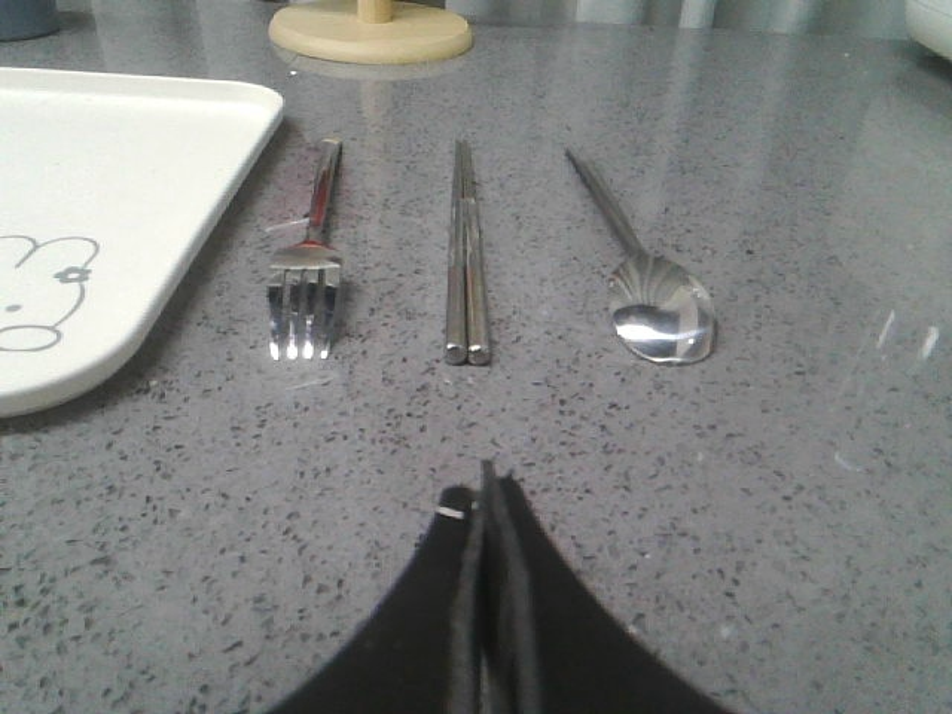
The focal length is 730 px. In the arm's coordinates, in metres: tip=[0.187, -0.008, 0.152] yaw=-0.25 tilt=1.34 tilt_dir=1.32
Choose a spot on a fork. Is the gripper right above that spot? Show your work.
Fork: at (308, 261)
Going straight down, the gripper lands at: (488, 701)
Offset right in the picture ~ -0.061 m
Offset up in the picture ~ 0.149 m
Picture right, in the arm's axes = (cos(yaw), sin(yaw)) = (cos(-0.25), sin(-0.25)) = (0.969, -0.247)
Picture up, in the arm's axes = (-sin(yaw), cos(yaw)) = (0.247, 0.969)
Move = offset right * picture right + offset up * picture up = -0.061 * (0.969, -0.247) + 0.149 * (0.247, 0.969) = (-0.022, 0.159) m
New position = tip + move = (0.187, -0.008) + (-0.022, 0.159) = (0.165, 0.151) m
Distance to move = sqrt((-0.022)**2 + 0.159**2) = 0.161 m
Lined up (within 0.02 m)? 0.161 >= 0.02, so no
